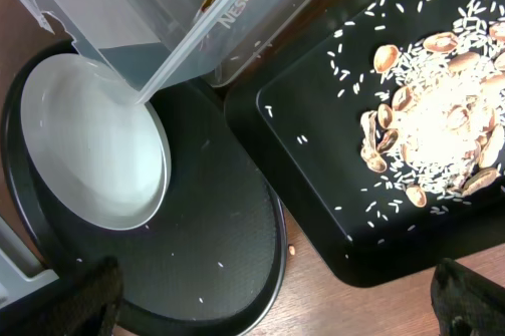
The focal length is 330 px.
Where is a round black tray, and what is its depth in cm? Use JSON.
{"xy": [201, 259], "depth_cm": 35.9}
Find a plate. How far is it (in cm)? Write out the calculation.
Pixel: (95, 138)
Edges: (26, 82), (160, 203)
Apparent size = √((160 − 26)² + (203 − 82)²) = 181 px
Physical size ≈ 18.6 cm
Depth = focal length × physical size ÷ apparent size = 330 × 18.6 ÷ 181 = 33.9 cm
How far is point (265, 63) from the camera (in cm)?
25.6
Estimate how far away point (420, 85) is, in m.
0.23
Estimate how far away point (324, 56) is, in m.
0.24
